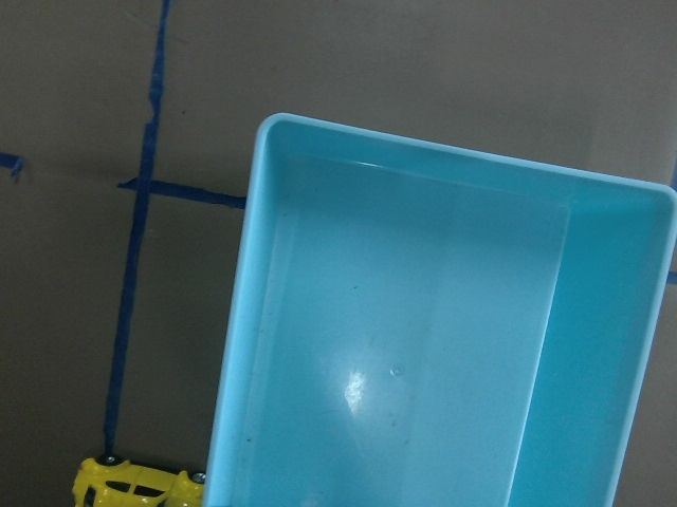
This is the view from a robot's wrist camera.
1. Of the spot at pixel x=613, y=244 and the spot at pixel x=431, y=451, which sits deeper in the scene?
the spot at pixel x=431, y=451
